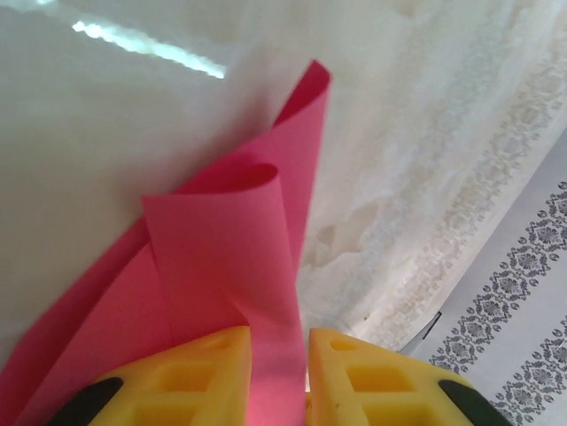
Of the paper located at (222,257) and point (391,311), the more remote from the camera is point (391,311).
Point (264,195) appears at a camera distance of 68 mm.
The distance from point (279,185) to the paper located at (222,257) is 20 mm.
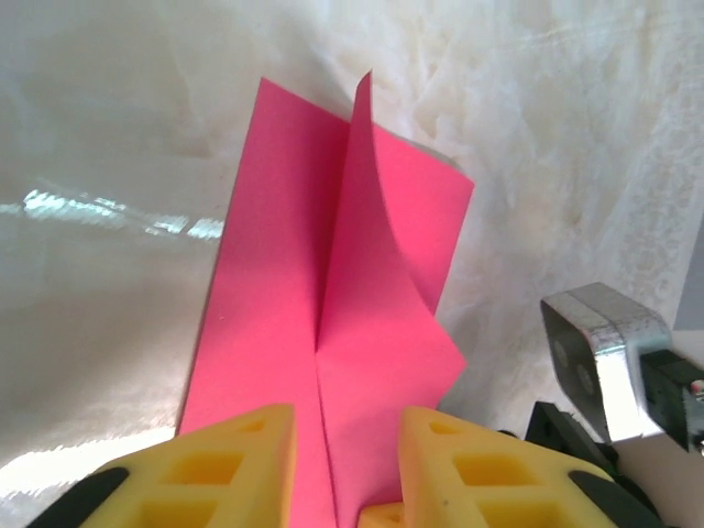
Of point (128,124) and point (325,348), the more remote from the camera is point (325,348).
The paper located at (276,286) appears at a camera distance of 124 mm.
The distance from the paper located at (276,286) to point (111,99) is 61 mm.
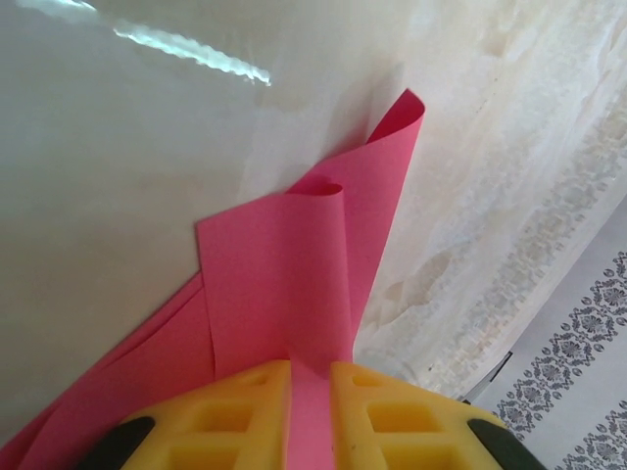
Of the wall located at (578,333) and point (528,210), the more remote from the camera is the wall located at (578,333).
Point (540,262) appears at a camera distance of 314 mm.
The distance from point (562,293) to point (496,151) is 713 mm.
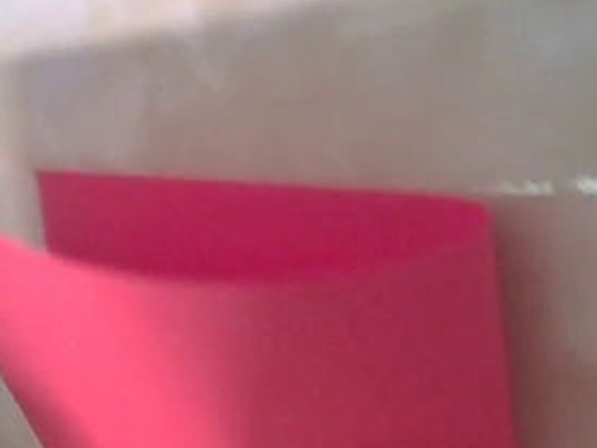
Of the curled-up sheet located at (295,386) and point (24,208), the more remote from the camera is point (24,208).
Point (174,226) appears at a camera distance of 118 mm.
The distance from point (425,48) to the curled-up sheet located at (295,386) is 42 mm.
